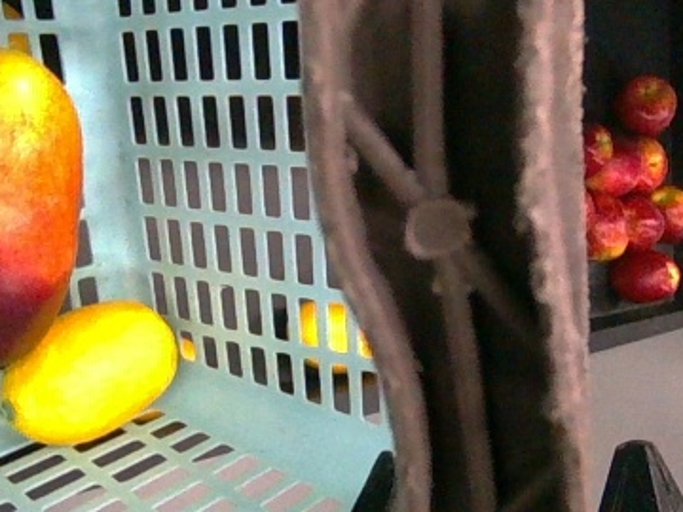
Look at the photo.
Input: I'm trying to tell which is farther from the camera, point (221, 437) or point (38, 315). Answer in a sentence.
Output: Between point (38, 315) and point (221, 437), the one that lies farther from the camera is point (221, 437).
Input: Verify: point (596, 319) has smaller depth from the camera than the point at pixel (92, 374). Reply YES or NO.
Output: NO.
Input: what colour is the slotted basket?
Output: Pale blue-green
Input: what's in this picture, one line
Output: A wrist-camera view of fruit in a slotted plastic basket on the left and red fruit in a dark container on the right, with a blurry ribbed object close up in between.
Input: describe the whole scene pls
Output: A pale blue-green plastic basket with slotted sides holds a large red-orange mango-like fruit and a smaller yellow fruit. A blurry brownish-grey object with crossing ribs and a round hub is very close to the camera and blocks the middle of the view. On the right, a pile of red fruit sits in a dark container, and dark gripper tips show at the bottom edge.
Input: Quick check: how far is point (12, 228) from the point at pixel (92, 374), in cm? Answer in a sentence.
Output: Point (12, 228) and the point at pixel (92, 374) sit about 8.0 centimeters from each other.
